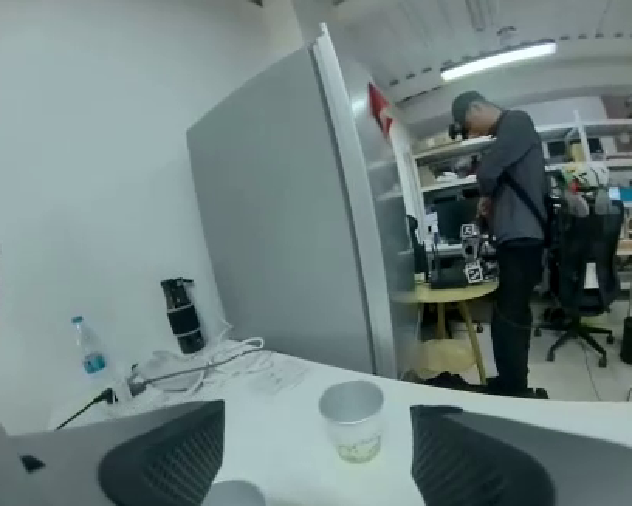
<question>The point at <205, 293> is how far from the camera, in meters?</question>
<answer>The depth of the point at <205, 293> is 0.793 meters.</answer>
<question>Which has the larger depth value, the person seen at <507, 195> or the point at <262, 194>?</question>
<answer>From the camera's viewpoint, the farther of the person seen at <507, 195> and the point at <262, 194> is the person seen at <507, 195>.</answer>
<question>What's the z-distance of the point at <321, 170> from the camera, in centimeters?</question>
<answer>The distance from the camera to the point at <321, 170> is 50.3 centimeters.</answer>
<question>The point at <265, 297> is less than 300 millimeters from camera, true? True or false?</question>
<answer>False</answer>
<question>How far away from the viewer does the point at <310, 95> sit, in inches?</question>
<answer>In this image, the depth of the point at <310, 95> is roughly 19.2 inches.</answer>
